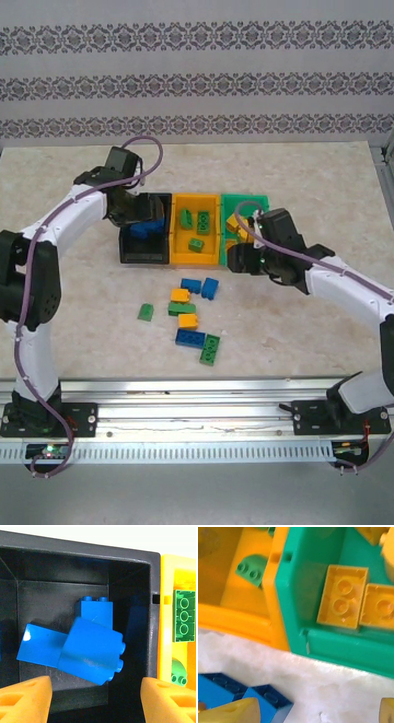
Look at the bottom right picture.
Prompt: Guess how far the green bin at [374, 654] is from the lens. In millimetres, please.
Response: Around 138 mm.

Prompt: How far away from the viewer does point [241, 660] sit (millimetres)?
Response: Looks like 230 mm.

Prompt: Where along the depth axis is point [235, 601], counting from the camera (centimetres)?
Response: 24.2 cm from the camera.

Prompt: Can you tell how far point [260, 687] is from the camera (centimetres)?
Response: Its depth is about 19.6 cm.

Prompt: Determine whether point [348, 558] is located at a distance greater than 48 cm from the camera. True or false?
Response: false

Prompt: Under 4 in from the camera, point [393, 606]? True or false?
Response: false

